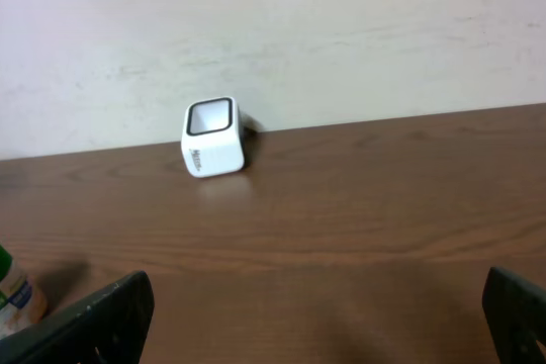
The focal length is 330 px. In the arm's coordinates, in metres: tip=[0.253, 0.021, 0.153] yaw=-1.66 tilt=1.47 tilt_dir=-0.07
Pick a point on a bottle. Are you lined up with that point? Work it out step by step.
Bottle: pixel (19, 298)
Going straight down, the gripper lands: below the image
Gap right in the image ≈ -0.304 m
Gap up in the image ≈ 0.143 m
Image right, in the arm's axes = (cos(yaw), sin(yaw)) = (cos(-1.66), sin(-1.66)) = (-0.089, -0.996)
Image up, in the arm's axes = (-sin(yaw), cos(yaw)) = (0.996, -0.089)
Move = gap right * image right + gap up * image up = -0.304 * (-0.089, -0.996) + 0.143 * (0.996, -0.089) = (0.169, 0.290) m
Target = tip + move = (0.253, 0.021) + (0.169, 0.290) = (0.422, 0.311) m
Distance to move = sqrt(0.169^2 + 0.290^2) = 0.336 m
Lined up (within 0.02 m)? 0.336 >= 0.02, so no
